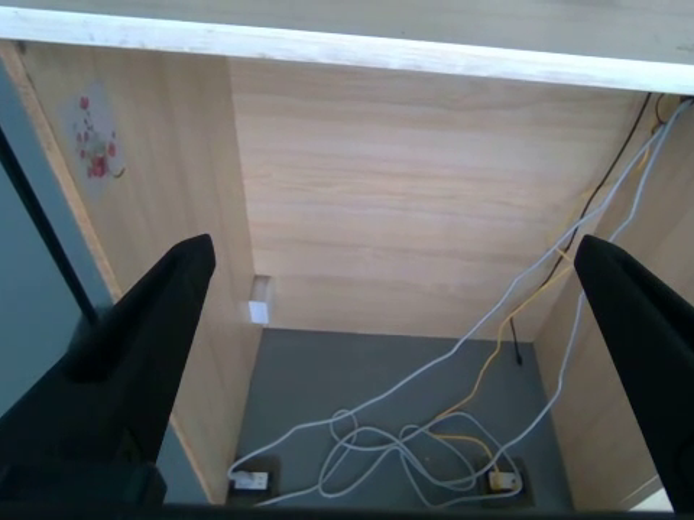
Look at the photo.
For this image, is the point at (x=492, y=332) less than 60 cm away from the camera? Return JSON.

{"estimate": false}

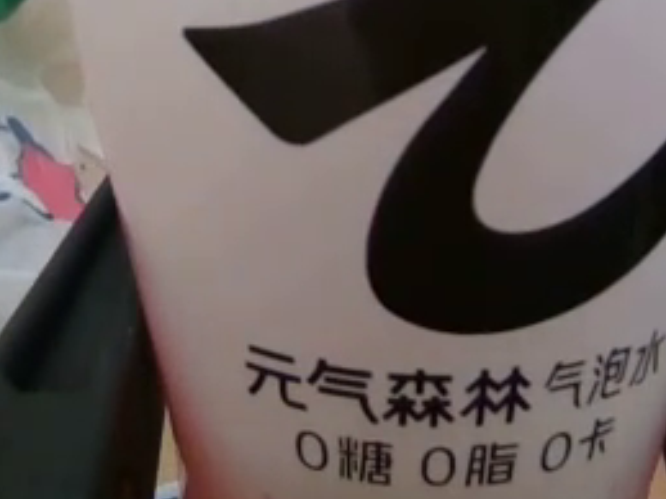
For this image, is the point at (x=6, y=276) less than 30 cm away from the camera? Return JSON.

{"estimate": true}

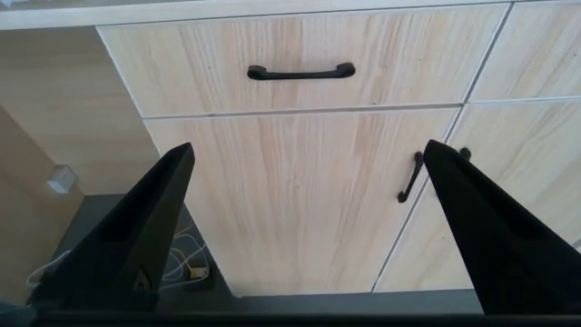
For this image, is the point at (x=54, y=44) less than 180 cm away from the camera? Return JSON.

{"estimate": true}

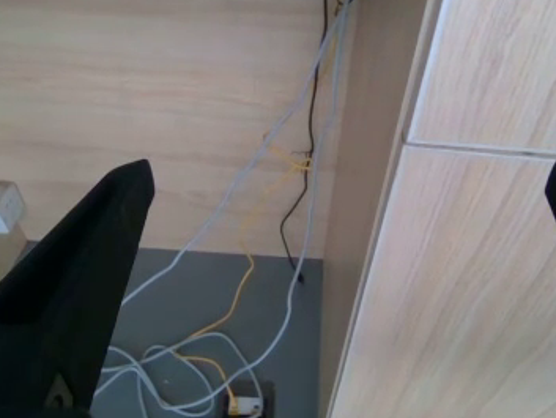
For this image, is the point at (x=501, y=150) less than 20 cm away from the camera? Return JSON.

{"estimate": false}

